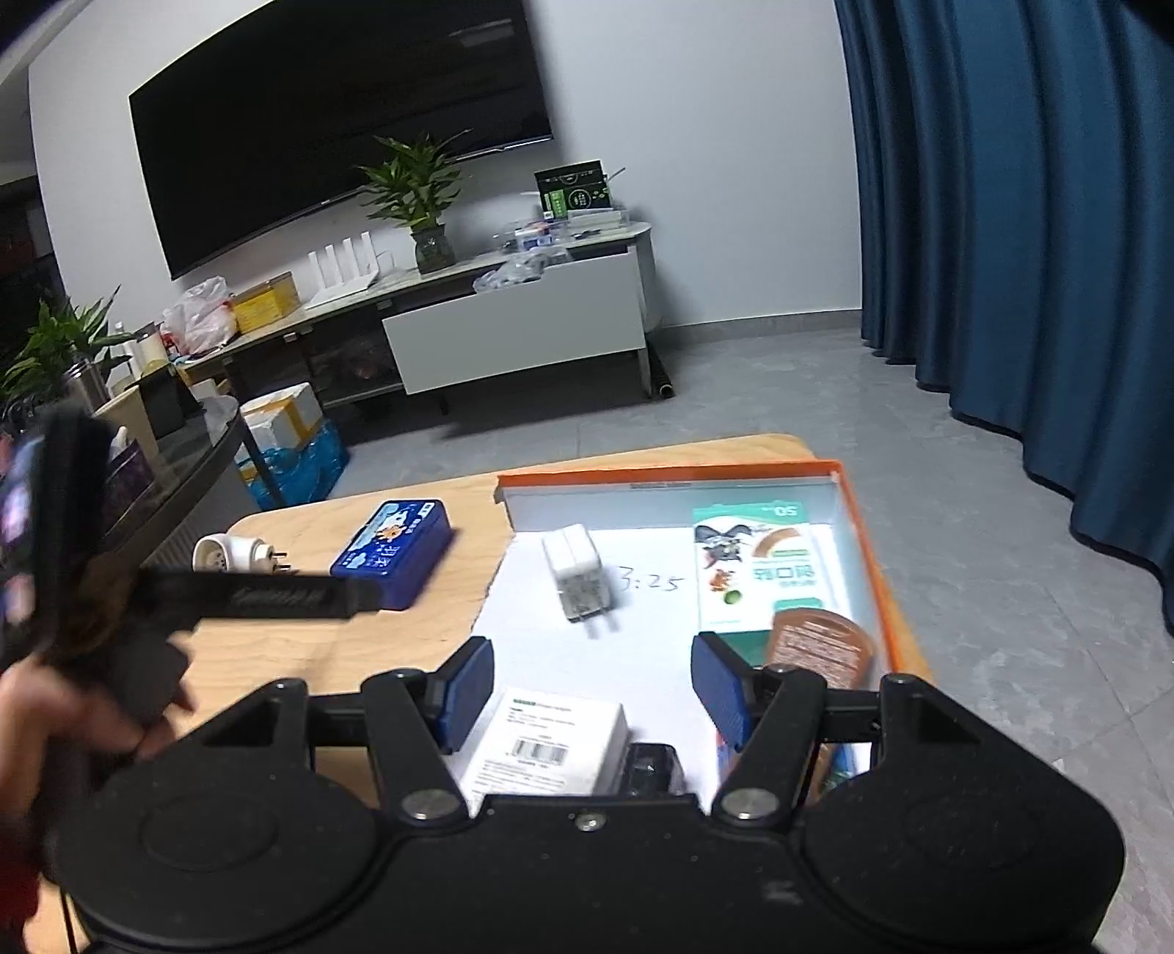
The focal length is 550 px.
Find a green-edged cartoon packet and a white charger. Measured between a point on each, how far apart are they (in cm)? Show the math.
Green-edged cartoon packet: pixel (756, 573), depth ≈ 27.0 cm
White charger: pixel (577, 573), depth ≈ 29.0 cm
Offset in the image plane ≈ 9.2 cm
Depth offset = 29.0 − 27.0 = 2.0 cm
Distance = √(offset in the image plane² + depth offset²) = √(9.2² + 2.0²) = 9.4 cm
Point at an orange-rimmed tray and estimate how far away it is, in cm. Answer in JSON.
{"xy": [860, 550], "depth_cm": 25.5}
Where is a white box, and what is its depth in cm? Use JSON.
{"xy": [551, 745], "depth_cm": 21.7}
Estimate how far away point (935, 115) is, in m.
0.801
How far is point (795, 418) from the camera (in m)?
1.222
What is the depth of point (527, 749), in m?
0.217
